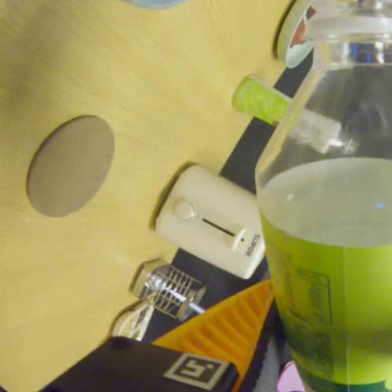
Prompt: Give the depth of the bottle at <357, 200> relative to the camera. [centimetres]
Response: 7.5 centimetres

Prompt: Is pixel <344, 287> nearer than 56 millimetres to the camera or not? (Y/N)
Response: N

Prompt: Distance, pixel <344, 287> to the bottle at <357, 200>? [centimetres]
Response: 2.9 centimetres

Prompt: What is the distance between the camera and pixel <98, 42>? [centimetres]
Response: 24.8 centimetres

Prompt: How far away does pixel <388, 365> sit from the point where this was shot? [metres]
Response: 0.096 metres

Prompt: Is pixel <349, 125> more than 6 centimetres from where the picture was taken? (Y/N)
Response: Y

